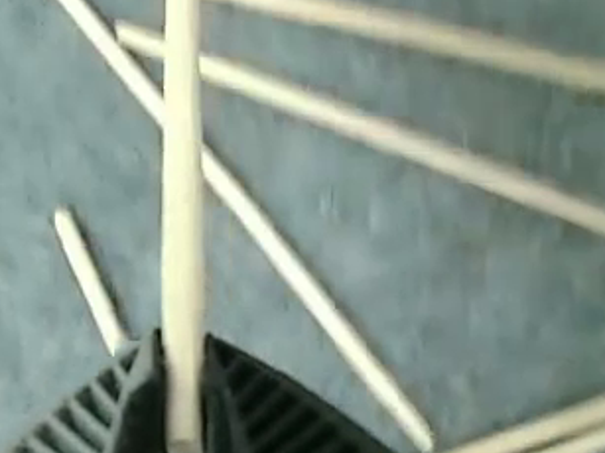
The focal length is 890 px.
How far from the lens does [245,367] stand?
0.114 m

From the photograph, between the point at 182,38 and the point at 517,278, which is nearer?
the point at 182,38

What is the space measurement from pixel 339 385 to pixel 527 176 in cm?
8.6

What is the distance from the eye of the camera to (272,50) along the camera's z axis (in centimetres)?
27.8

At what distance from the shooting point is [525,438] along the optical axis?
0.894 ft

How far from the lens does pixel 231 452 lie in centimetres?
10.2

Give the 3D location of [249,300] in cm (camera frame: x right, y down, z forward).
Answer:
(-1.7, 2.3, 27.6)

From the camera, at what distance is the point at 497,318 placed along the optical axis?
10.87 inches

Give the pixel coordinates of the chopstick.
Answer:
(178,69)

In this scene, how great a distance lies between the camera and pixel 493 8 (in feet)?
0.912

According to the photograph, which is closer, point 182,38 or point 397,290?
point 182,38

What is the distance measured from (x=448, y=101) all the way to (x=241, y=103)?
64mm

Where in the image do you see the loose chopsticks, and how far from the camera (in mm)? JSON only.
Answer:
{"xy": [430, 40], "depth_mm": 277}

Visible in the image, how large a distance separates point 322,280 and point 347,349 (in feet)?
0.075

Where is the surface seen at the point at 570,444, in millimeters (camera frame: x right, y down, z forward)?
(82, 67, 274)

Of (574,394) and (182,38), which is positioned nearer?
(182,38)

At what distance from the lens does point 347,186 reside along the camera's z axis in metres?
0.277

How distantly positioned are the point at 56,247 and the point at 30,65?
0.189 feet

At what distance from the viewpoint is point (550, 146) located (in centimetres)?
27.7
